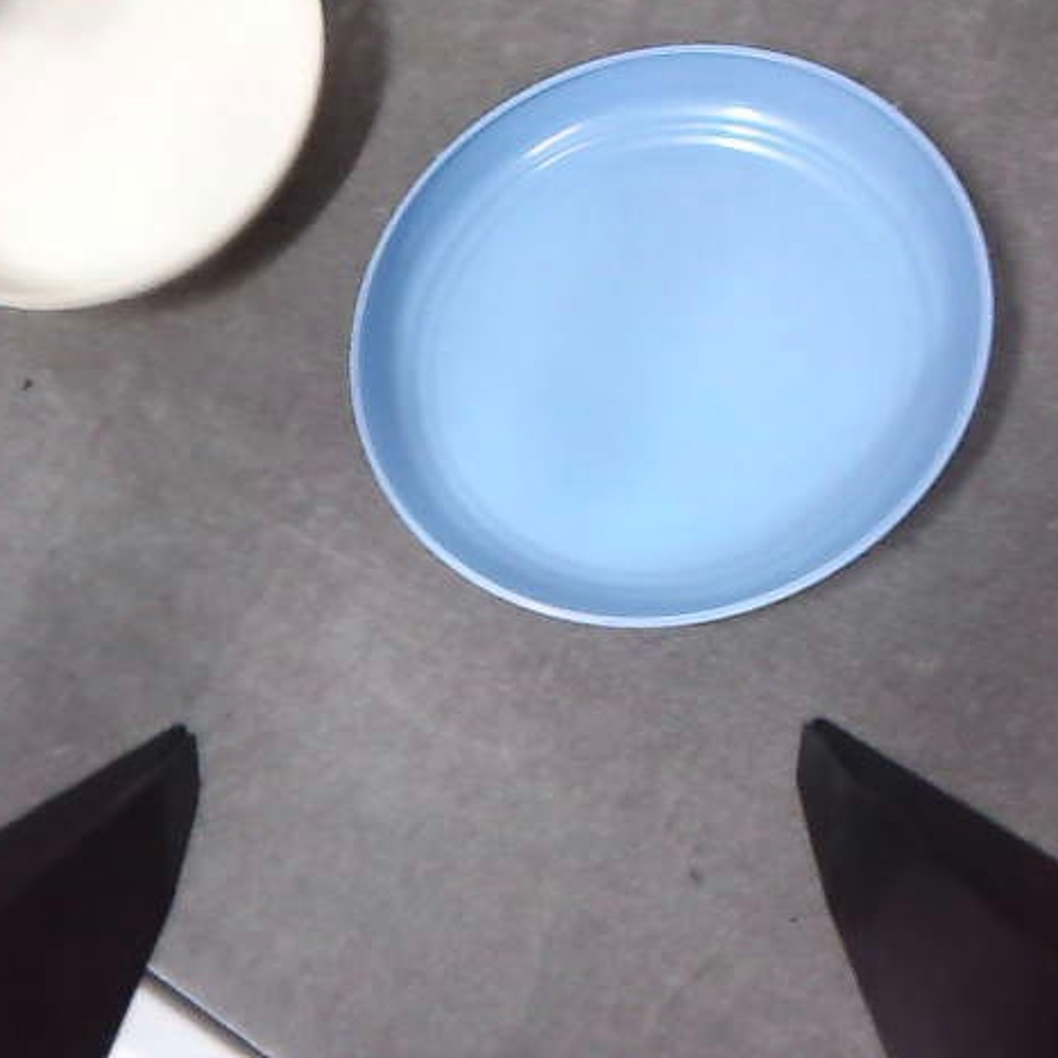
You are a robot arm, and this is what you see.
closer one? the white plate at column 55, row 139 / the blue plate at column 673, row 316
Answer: the blue plate
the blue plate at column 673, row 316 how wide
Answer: 19.9 cm
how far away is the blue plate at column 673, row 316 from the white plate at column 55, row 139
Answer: 27.3 cm
